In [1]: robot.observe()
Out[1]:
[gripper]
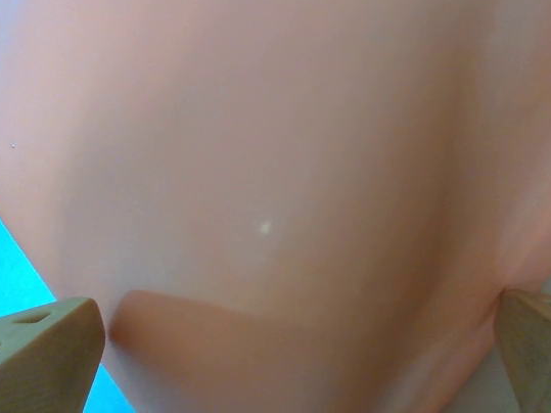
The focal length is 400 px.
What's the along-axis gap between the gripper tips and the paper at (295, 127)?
0.9 inches
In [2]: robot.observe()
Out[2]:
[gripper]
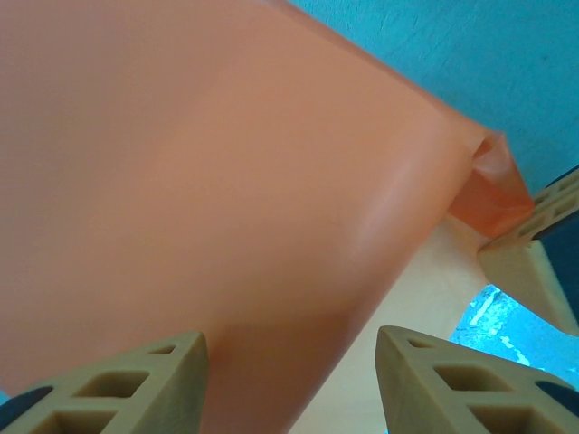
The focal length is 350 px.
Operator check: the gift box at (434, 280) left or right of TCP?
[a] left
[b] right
b
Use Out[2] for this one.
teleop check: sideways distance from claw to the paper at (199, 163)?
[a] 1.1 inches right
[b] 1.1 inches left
b
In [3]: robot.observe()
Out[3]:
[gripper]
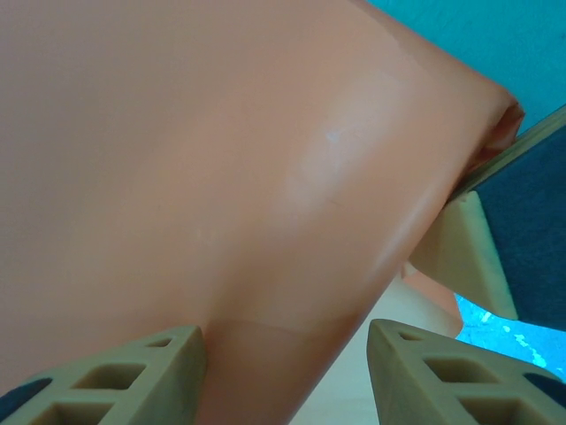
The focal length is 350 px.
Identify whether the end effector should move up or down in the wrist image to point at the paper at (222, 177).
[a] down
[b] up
b
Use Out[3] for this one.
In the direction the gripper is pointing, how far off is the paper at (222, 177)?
0.8 inches
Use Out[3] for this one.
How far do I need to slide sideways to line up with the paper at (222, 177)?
0.7 inches left
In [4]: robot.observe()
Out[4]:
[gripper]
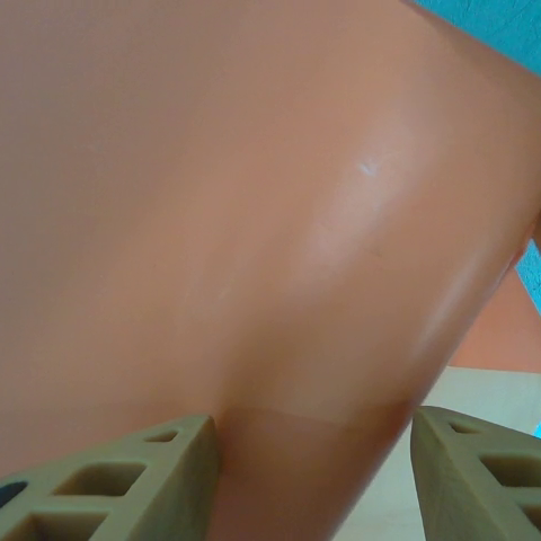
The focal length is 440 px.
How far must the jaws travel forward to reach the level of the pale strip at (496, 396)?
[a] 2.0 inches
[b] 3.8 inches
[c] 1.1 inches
a
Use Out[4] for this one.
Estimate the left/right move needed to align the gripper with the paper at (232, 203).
0.6 inches left
